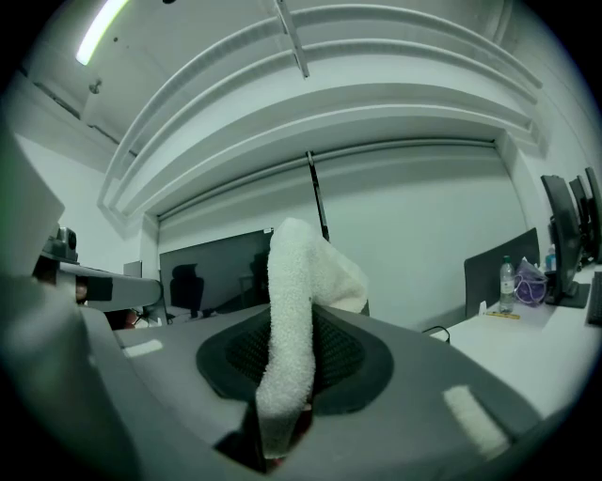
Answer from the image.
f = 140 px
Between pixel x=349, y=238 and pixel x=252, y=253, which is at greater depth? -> Pixel x=349, y=238 sits farther back.
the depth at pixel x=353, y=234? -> Estimated at 59.7 centimetres.
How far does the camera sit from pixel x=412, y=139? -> I'd say 52.8 centimetres.
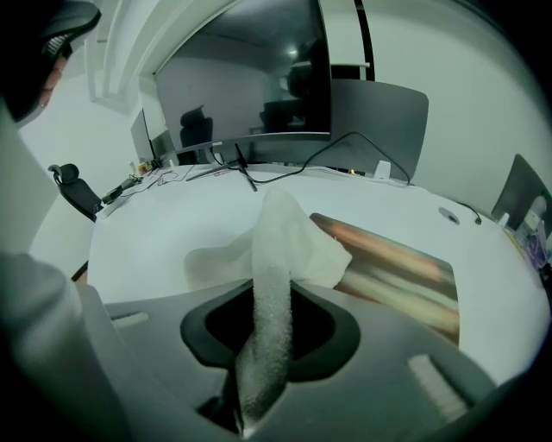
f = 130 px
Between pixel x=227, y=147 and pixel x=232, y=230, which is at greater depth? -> Pixel x=227, y=147 sits farther back.
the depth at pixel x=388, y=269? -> Estimated at 10.5 centimetres.
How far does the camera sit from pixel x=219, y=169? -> I'd say 39.7 centimetres.
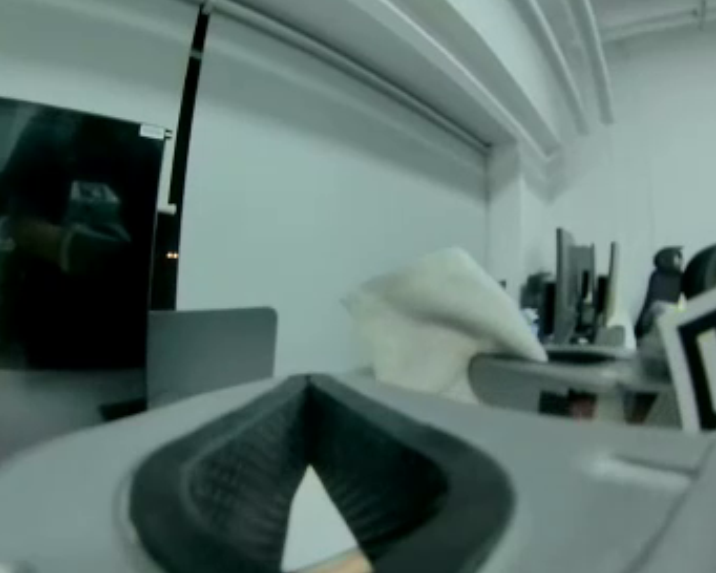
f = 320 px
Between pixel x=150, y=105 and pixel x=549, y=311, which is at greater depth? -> Pixel x=549, y=311 sits farther back.
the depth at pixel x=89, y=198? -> Estimated at 17.0 centimetres.
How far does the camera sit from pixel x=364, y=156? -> I'd say 84.2 centimetres.
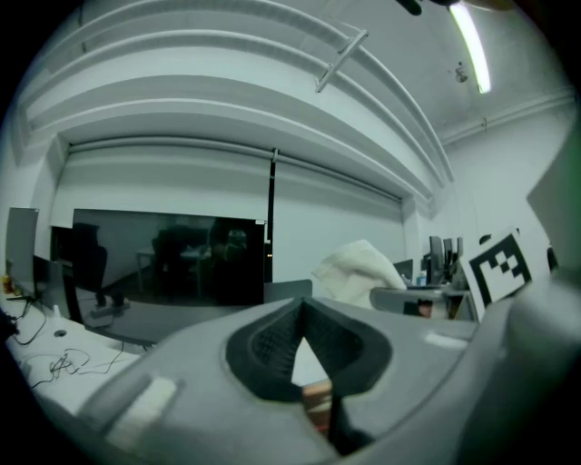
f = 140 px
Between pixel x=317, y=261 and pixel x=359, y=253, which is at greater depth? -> Pixel x=317, y=261 sits farther back.
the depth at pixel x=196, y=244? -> Estimated at 24.3 centimetres.
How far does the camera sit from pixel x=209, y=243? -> I'd say 25.5 centimetres.
